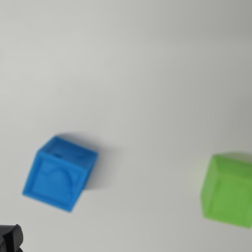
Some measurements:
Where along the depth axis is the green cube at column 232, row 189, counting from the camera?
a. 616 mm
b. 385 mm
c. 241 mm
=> b
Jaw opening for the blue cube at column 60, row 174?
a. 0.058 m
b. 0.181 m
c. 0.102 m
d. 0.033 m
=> a
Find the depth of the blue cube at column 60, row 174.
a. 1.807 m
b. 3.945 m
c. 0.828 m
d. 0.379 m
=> d
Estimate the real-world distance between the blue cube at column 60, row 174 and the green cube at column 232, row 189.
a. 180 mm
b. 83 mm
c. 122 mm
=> a
